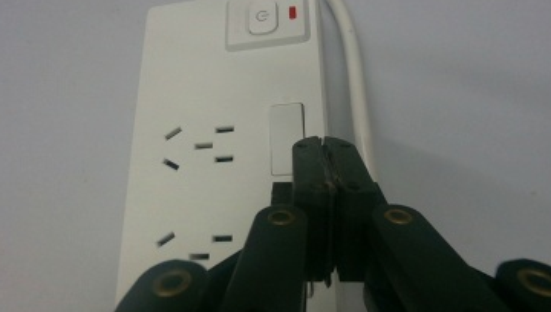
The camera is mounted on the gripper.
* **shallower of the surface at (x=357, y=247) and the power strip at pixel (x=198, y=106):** the surface at (x=357, y=247)
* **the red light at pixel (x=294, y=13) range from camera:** 0.14 meters
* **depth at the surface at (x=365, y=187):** 0.08 meters
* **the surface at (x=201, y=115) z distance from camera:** 0.14 meters
